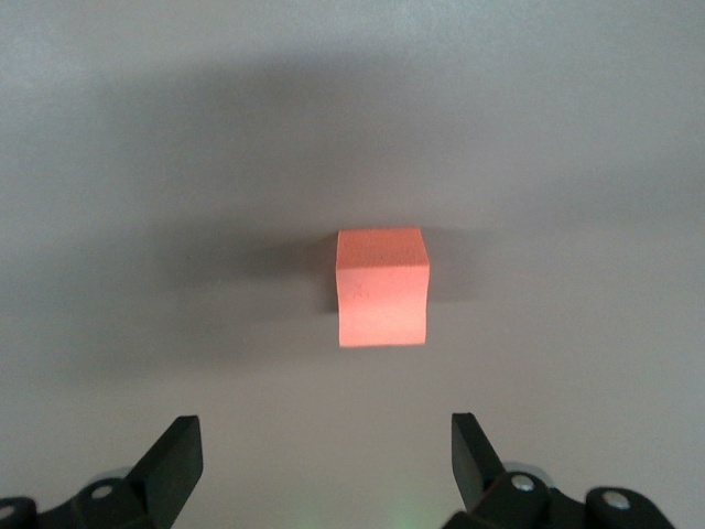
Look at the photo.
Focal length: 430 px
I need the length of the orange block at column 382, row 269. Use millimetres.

81 millimetres

